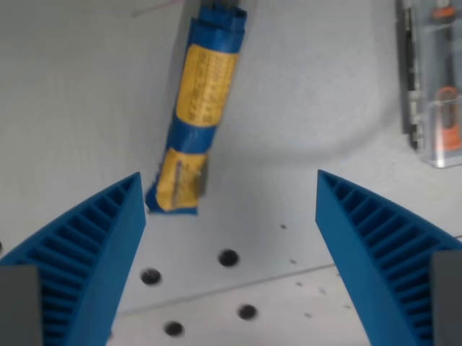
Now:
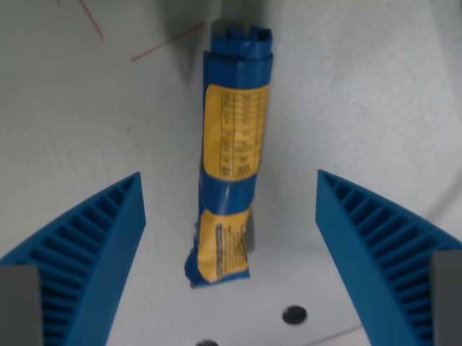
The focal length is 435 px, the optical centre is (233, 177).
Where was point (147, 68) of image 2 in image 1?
[143, 23]
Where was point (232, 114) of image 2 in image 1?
[205, 70]
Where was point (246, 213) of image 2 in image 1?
[203, 157]
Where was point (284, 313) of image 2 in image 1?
[220, 257]
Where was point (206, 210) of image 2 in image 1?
[171, 148]
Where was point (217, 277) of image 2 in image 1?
[171, 207]
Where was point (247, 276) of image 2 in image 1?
[196, 214]
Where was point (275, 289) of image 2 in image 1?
[216, 232]
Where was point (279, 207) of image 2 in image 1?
[231, 162]
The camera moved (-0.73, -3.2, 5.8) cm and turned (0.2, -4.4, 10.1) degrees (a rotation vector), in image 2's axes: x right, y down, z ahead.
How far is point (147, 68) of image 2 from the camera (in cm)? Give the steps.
In image 1: (143, 23)
Lens distortion: small
Corrected for the turn = (143, 23) rotated by (-0.2, 4.4, -10.1) degrees = (152, 42)
Shift in y = 42 - 68 = -26 px
Pixels from centre = 42 - 177 = -135 px
Depth = (focal length · move down - pixels from centre · move ahead) / shift = (435 · (-3.2) - (-135) · 5.8) / (-26) = (-1392 - (-783)) / (-26) = -609 / (-26) = 23.4 cm
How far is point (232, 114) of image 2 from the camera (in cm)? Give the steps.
In image 1: (205, 70)
Lens distortion: small
Corrected for the turn = (205, 70) rotated by (-0.2, 4.4, -10.1) degrees = (220, 76)
Shift in y = 76 - 114 = -38 px
Pixels from centre = 76 - 177 = -101 px
Depth = (focal length · move down - pixels from centre · move ahead) / shift = (435 · (-3.2) - (-101) · 5.8) / (-38) = (-1392 - (-585.8)) / (-38) = -806.2 / (-38) = 21.2 cm
